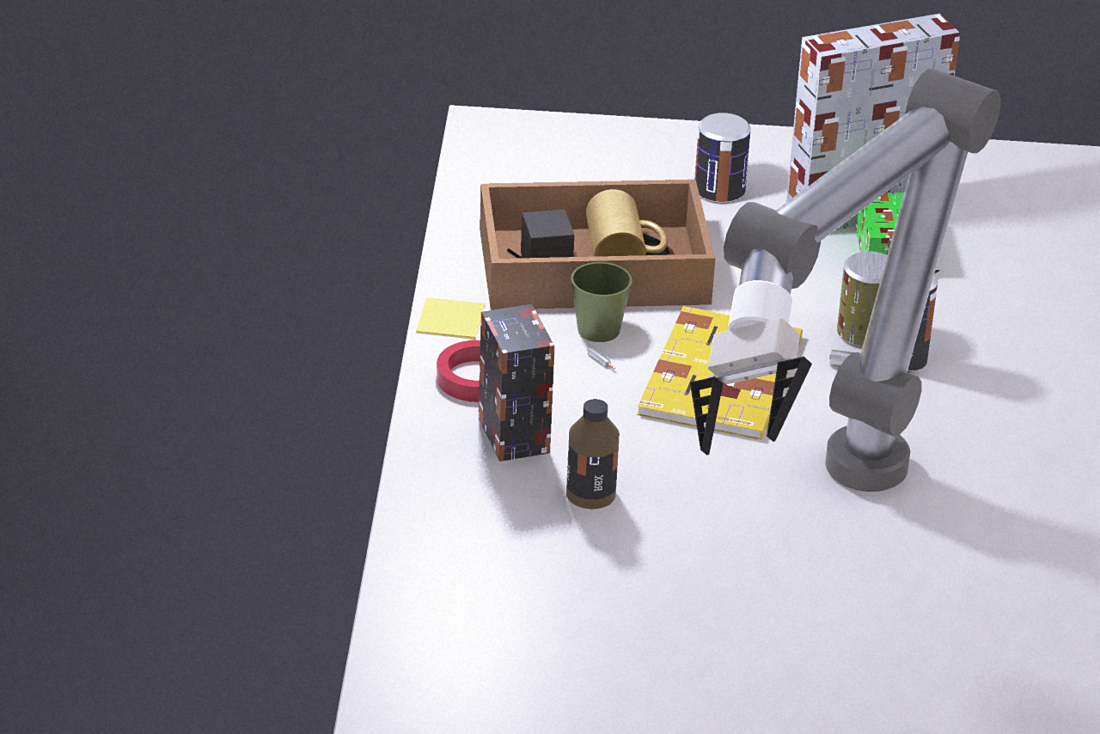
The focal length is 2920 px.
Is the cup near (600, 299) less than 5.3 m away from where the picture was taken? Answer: Yes
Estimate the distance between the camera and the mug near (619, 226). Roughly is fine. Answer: 4.0 m
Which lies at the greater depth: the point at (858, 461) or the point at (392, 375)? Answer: The point at (392, 375)
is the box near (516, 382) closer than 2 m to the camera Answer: No
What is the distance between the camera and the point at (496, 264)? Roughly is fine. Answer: 3.9 m
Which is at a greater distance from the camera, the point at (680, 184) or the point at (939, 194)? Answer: The point at (680, 184)
